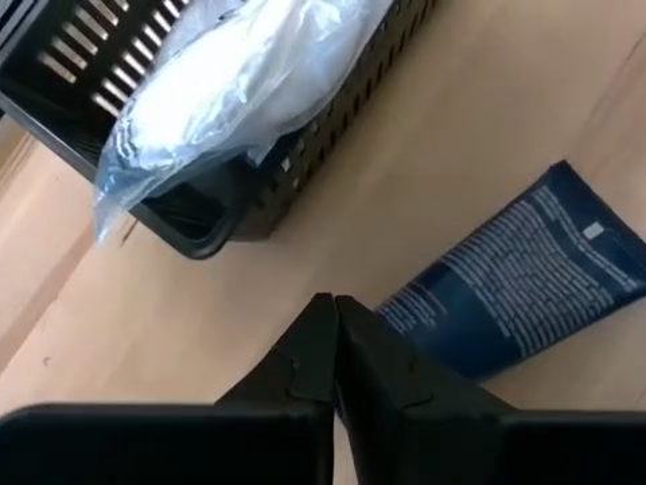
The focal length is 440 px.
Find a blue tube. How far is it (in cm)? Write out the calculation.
Pixel: (553, 264)
Edge pixels: (476, 230), (563, 338)
Size in the image = sqrt((563 - 476)^2 + (338 - 230)^2) = 139 px
Actual size: about 3.8 cm
Depth = focal length * actual size / size in the image = 440 * 3.8 / 139 = 12.0 cm
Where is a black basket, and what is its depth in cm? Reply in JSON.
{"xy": [72, 65], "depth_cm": 16.3}
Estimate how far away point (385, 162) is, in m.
0.160
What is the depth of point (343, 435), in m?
0.142
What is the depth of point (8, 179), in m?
0.215
